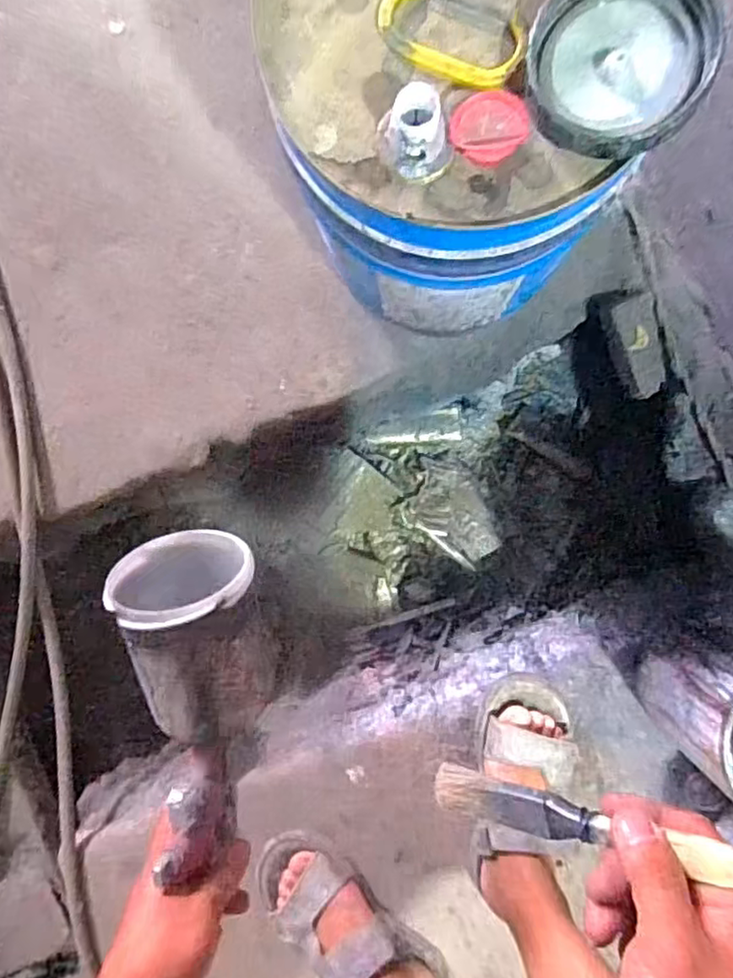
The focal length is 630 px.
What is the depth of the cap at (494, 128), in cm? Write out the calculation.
Edges: (448, 126), (531, 126)
Real size ≈ 4.9 cm
Apparent size = 531 − 448 = 83 px
Depth = focal length × real size ÷ apparent size = 630 × 4.9 ÷ 83 = 37.2 cm
